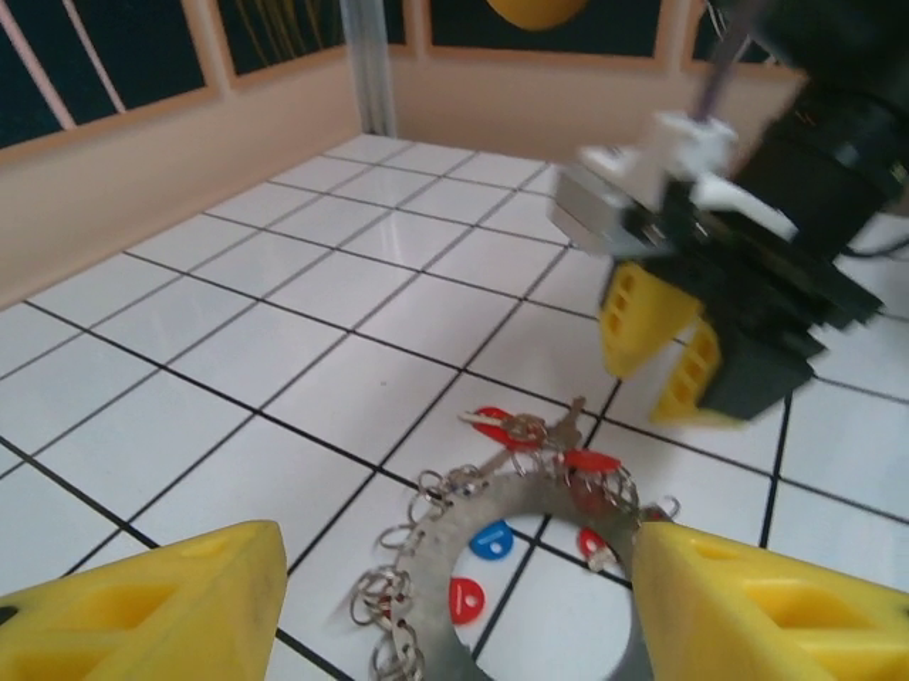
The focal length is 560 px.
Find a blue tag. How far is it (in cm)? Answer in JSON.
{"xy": [493, 542], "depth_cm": 28.4}
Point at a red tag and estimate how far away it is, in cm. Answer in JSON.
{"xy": [465, 595], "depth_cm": 26.3}
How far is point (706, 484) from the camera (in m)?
0.307
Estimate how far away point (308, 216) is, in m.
0.609
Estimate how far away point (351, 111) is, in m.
0.853
